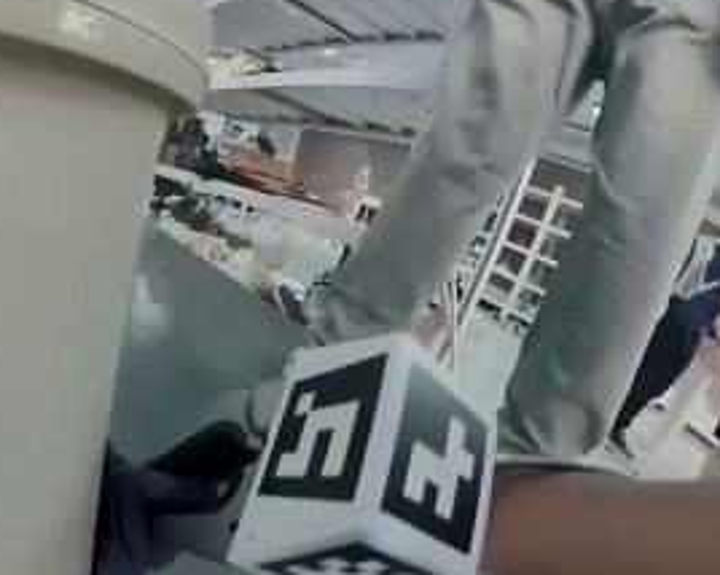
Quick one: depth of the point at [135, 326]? about 30.5 in
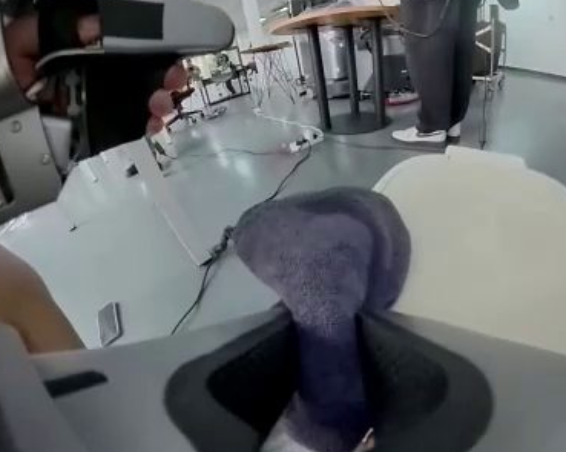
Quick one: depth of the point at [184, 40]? about 3.8 in
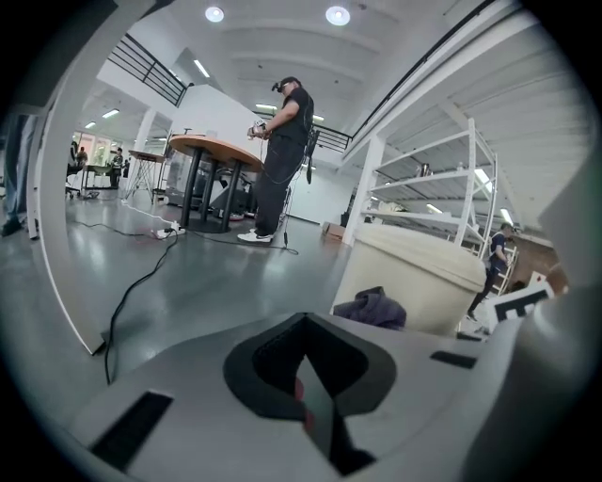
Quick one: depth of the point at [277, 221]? about 49.2 in
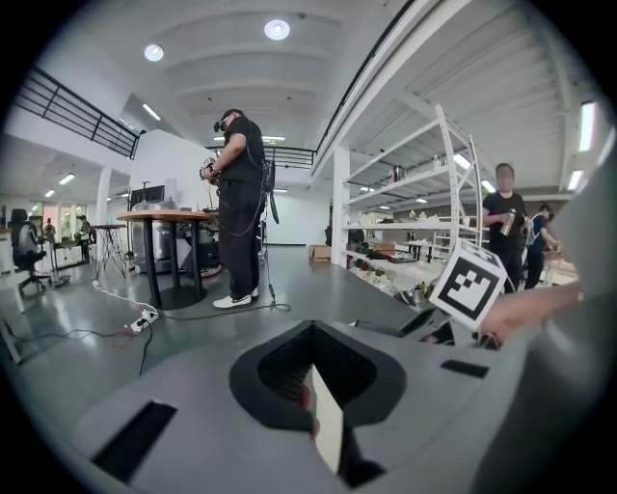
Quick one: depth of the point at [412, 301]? about 52.7 in
